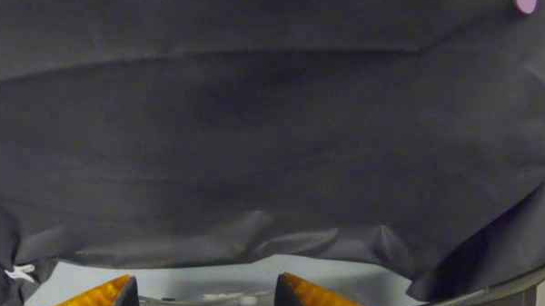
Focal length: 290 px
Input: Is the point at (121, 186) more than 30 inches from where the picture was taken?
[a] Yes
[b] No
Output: [b]
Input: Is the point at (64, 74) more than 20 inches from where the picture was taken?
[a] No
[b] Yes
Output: [a]
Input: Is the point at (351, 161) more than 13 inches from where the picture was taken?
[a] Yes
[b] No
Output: [a]
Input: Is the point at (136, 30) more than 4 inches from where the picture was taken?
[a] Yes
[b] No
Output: [a]
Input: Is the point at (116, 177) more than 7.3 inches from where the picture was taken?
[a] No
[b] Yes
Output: [b]
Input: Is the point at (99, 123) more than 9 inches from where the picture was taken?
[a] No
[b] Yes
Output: [b]
